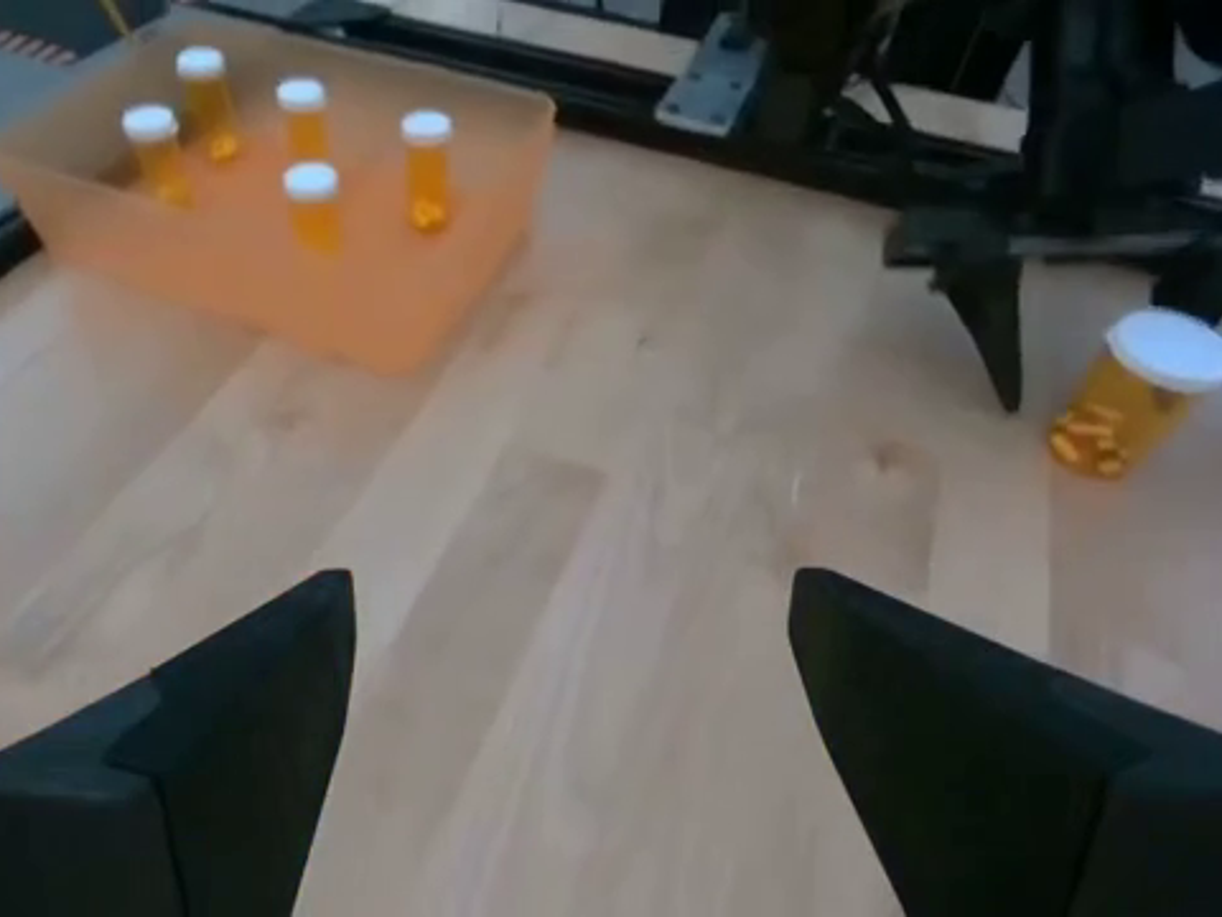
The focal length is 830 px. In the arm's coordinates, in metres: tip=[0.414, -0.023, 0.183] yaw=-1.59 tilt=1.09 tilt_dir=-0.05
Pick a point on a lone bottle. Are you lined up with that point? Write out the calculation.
Lone bottle: at (1121, 396)
Going straight down, the gripper lands: below the picture
Gap right in the picture ≈ 0.264 m
Gap up in the picture ≈ 0.200 m
Picture right, in the arm's axes = (cos(yaw), sin(yaw)) = (cos(-1.59), sin(-1.59)) = (-0.019, -1.000)
Picture up, in the arm's axes = (-sin(yaw), cos(yaw)) = (1.000, -0.019)
Move = gap right × picture right + gap up × picture up = 0.264 × (-0.019, -1.000) + 0.200 × (1.000, -0.019) = (0.195, -0.268) m
Target = tip + move = (0.414, -0.023) + (0.195, -0.268) = (0.609, -0.291) m
Length of the move = √(0.195² + (-0.268)²) = 0.331 m
Lined up (within 0.02 m)? 0.331 ≥ 0.02, so no
